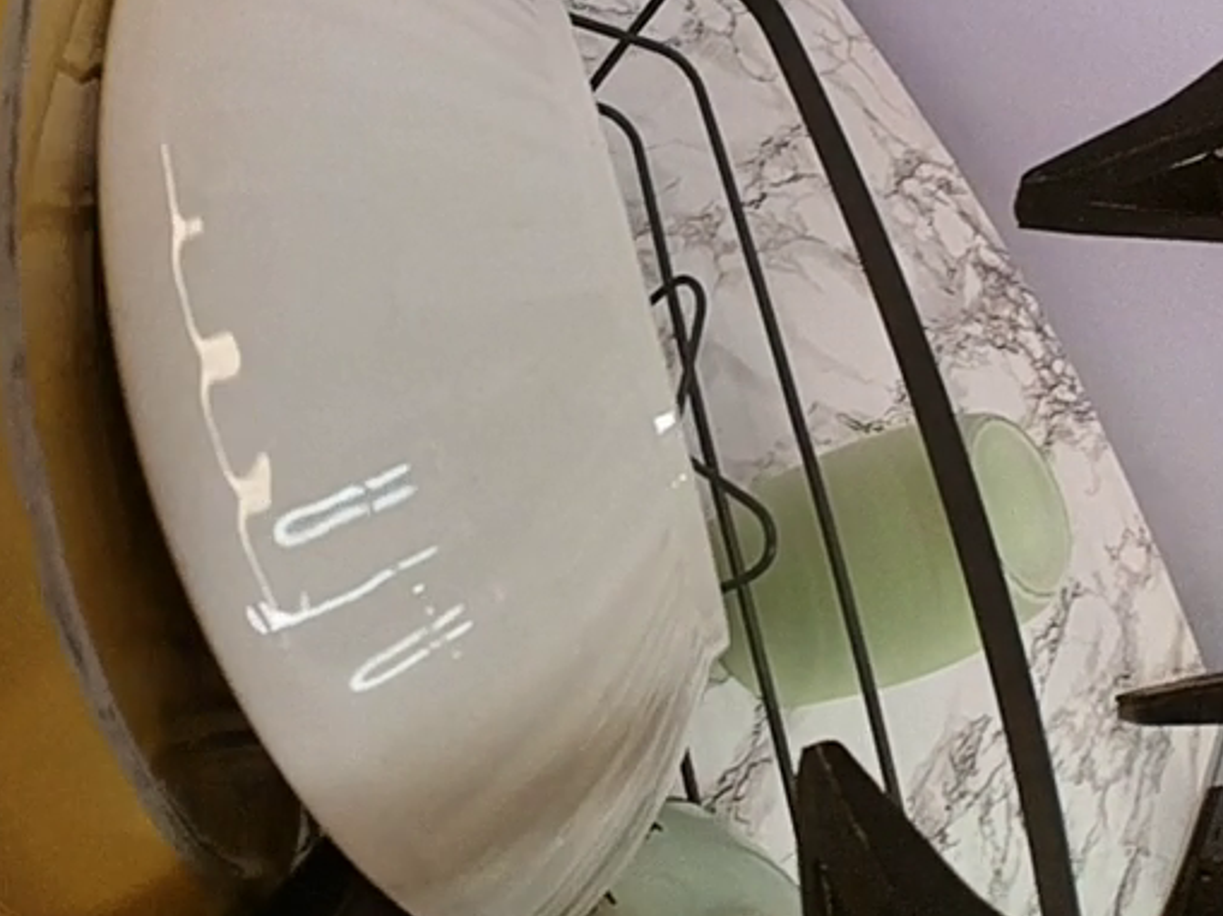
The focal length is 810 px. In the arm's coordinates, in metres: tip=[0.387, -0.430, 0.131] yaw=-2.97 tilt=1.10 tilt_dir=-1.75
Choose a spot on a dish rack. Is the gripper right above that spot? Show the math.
Dish rack: pixel (323, 888)
Going straight down, the gripper lands at: (360, 796)
Error right in the image ~ -0.040 m
Error up in the image ~ -0.012 m
Image right, in the arm's axes = (cos(yaw), sin(yaw)) = (cos(-2.97), sin(-2.97)) = (-0.985, -0.171)
Image up, in the arm's axes = (-sin(yaw), cos(yaw)) = (0.171, -0.985)
Move = error right * image right + error up * image up = -0.040 * (-0.985, -0.171) + (-0.012) * (0.171, -0.985) = (0.037, 0.019) m
New position = tip + move = (0.387, -0.430) + (0.037, 0.019) = (0.424, -0.411) m
Distance to move = sqrt(0.037**2 + 0.019**2) = 0.042 m
Lined up (within 0.02 m)? 0.042 >= 0.02, so no
